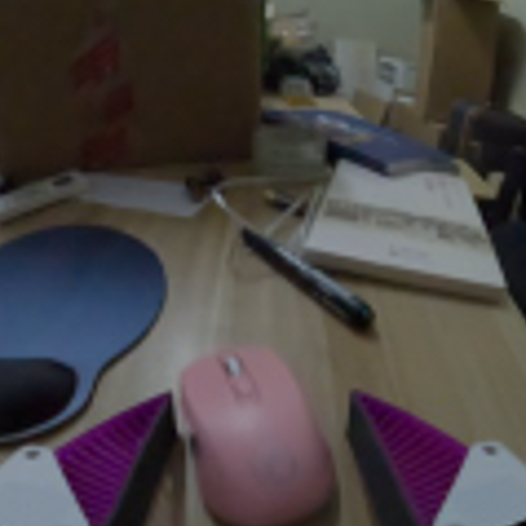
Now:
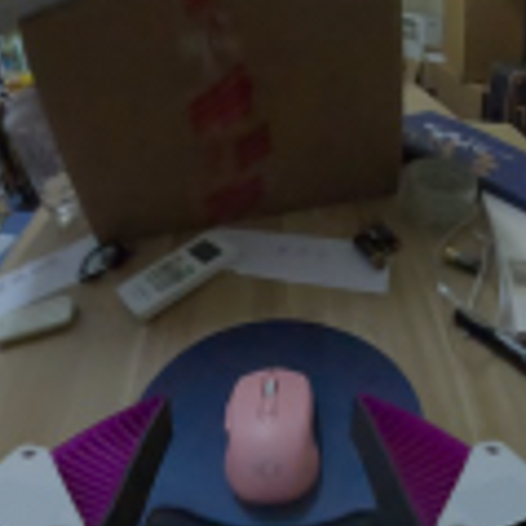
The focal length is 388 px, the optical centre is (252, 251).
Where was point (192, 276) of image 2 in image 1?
[44, 195]
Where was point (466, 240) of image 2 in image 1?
[301, 191]
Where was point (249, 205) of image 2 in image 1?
[116, 155]
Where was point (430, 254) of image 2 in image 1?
[254, 195]
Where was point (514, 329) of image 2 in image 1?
[303, 247]
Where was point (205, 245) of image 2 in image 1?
[66, 178]
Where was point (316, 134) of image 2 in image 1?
[173, 93]
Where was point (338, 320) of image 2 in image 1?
[135, 230]
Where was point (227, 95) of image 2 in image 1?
[102, 55]
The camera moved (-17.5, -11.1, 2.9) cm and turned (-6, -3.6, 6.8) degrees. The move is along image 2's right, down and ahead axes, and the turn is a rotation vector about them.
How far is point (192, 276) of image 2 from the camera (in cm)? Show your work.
In image 1: (44, 195)
Lens distortion: too large to triangulate
Depth by eye: about 40.0 cm
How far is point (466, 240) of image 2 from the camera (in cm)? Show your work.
In image 1: (301, 191)
Lens distortion: too large to triangulate
Depth by eye: about 40.0 cm
